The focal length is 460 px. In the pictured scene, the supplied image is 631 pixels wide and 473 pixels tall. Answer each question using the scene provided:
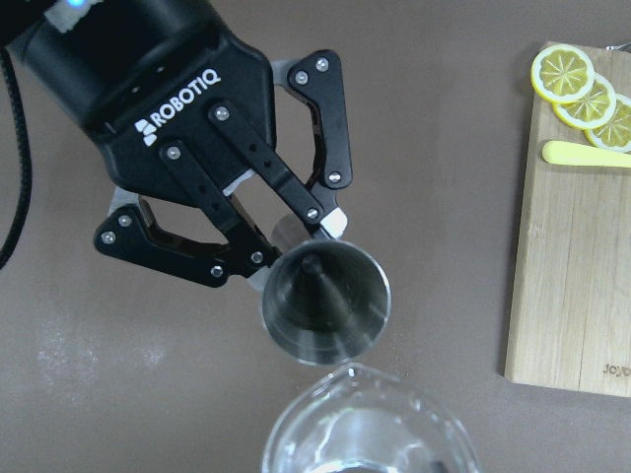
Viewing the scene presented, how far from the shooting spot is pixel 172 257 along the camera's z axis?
0.665 ft

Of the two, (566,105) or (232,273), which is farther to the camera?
(566,105)

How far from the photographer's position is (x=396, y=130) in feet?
1.490

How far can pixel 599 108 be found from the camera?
1.402 feet

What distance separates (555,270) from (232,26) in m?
0.397

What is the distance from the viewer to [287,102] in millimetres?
456

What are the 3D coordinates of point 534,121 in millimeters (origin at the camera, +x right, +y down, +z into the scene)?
(212, -110, 443)

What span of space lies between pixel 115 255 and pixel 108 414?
0.313 metres

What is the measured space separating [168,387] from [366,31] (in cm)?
40.4

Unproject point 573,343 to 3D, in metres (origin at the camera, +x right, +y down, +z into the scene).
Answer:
(0.240, 0.102, 0.426)

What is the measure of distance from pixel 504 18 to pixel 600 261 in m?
0.259

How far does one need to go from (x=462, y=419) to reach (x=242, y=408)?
0.699 feet

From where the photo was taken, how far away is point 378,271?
16.8cm

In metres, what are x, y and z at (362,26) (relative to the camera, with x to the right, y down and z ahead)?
(0.046, -0.211, 0.460)

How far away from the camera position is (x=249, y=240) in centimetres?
20.7

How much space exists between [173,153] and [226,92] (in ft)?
0.114

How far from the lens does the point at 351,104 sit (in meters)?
0.456

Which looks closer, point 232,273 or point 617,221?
point 232,273

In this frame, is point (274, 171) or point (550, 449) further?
point (550, 449)

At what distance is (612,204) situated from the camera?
17.00 inches

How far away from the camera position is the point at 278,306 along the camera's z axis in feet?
0.601
